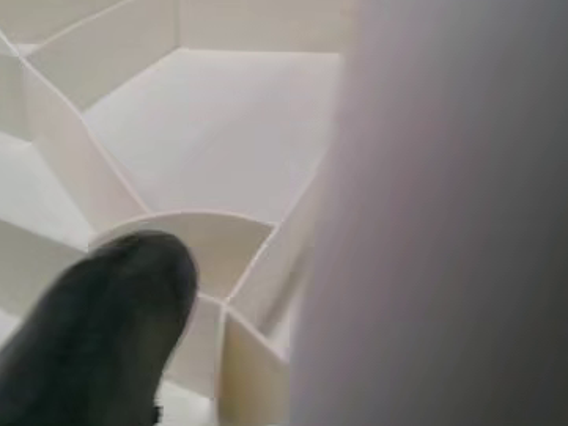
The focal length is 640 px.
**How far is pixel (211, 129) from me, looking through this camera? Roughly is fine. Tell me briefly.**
I'd say 20 cm.

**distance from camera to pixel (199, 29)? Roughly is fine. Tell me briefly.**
Close to 25 cm.

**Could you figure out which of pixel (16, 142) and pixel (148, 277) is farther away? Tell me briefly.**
Pixel (16, 142) lies farther out.

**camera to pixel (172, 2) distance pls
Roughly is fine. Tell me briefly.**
25 cm from the camera.

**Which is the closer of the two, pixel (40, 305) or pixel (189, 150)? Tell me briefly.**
I'd say pixel (40, 305).

